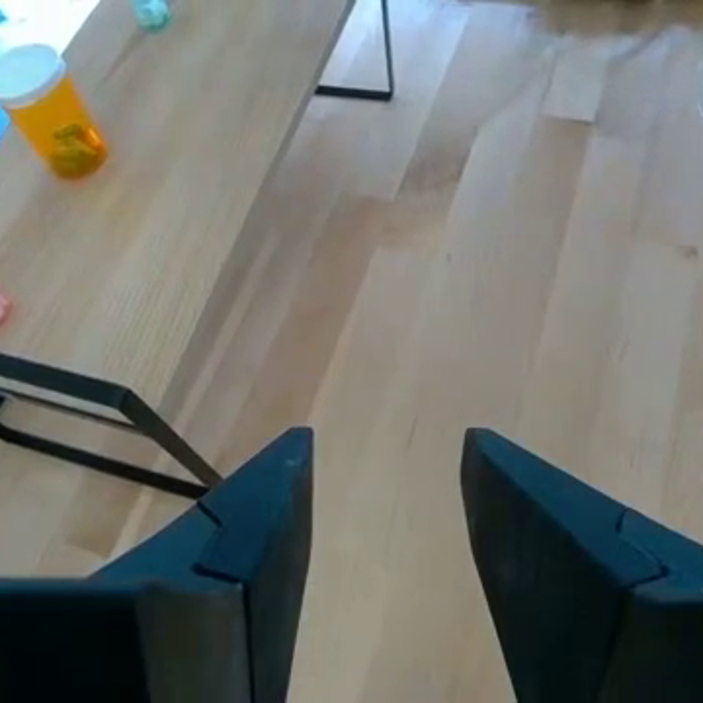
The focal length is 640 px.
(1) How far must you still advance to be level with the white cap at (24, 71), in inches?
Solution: 10.9 in forward.
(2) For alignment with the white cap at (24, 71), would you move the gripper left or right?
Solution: Left, as far as I can tell.
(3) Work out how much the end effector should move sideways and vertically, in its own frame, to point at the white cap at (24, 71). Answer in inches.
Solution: Go 7.0 in left and 3.4 in up.
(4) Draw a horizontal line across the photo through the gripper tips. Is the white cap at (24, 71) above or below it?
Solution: The white cap at (24, 71) appears above the gripper tips in the photo.
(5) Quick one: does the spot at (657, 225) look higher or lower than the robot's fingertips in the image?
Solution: The spot at (657, 225) is higher in the image.
